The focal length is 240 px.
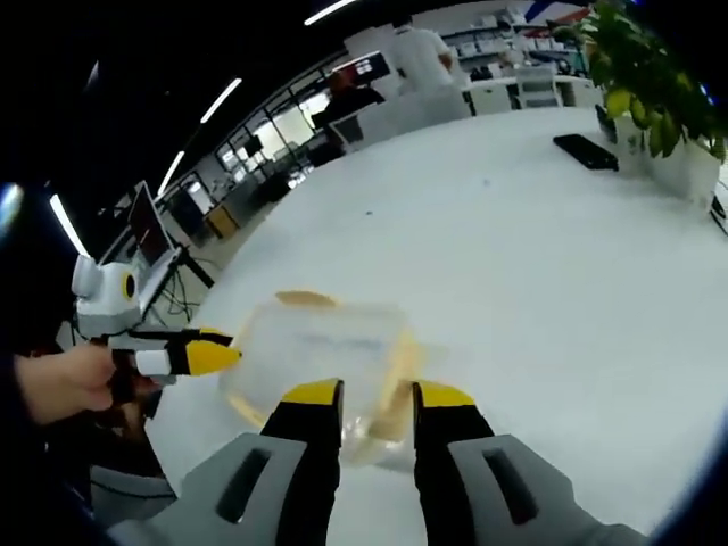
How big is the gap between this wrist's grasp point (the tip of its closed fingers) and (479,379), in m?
0.081

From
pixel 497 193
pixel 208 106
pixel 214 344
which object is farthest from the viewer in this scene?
pixel 208 106

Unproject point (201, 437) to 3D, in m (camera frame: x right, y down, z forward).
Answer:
(-0.248, 0.232, 0.222)

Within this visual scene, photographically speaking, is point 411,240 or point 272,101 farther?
point 272,101

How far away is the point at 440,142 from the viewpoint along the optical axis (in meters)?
0.579

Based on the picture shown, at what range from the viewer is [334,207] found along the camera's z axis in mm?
536

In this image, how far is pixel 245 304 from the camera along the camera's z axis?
0.411m

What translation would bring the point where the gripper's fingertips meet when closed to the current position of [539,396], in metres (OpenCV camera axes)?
(0.108, 0.031, 0.000)

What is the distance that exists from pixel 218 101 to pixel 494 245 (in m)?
5.371

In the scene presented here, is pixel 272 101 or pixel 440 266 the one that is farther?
pixel 272 101

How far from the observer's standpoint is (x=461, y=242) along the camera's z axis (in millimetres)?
273

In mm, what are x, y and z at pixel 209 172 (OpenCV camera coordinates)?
(-3926, -2506, 4395)

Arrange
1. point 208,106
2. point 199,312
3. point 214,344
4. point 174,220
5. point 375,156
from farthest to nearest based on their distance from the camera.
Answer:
point 174,220
point 208,106
point 375,156
point 199,312
point 214,344

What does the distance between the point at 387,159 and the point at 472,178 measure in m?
0.347

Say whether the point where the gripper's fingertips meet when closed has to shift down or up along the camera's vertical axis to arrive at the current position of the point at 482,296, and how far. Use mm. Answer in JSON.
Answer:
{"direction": "up", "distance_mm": 37}

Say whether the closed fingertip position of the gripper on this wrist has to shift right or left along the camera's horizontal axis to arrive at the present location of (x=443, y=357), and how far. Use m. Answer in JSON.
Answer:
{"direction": "right", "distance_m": 0.047}

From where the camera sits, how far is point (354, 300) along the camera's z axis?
286 millimetres

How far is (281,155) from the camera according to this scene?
4665 mm

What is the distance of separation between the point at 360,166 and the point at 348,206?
0.289 m

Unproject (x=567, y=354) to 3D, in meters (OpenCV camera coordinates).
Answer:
(0.150, 0.060, 0.135)

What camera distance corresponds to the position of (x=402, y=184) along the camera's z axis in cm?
46.2

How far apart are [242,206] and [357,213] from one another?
5016 millimetres

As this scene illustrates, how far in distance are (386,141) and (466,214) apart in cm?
71.9

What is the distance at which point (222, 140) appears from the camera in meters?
4.332

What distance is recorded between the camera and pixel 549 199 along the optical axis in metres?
0.252

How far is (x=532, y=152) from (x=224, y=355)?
1.856 feet

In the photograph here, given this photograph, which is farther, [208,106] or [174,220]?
[174,220]
